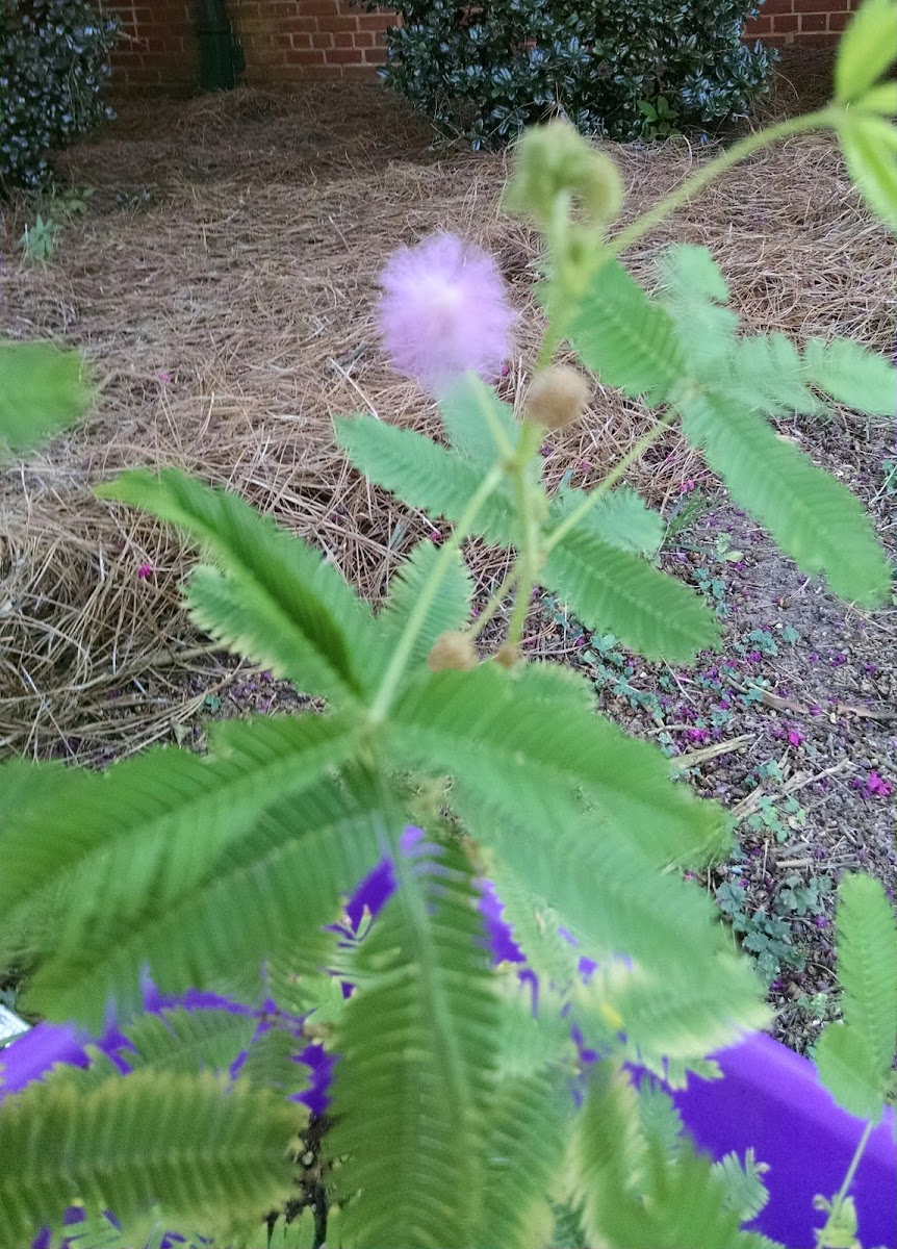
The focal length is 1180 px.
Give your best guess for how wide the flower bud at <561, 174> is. 0.015 metres.
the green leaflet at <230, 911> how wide 0.019 metres.
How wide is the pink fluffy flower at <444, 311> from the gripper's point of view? 0.021 metres.
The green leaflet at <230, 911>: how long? 0.047 metres.
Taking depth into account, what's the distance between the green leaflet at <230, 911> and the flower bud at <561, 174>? 0.102 metres.
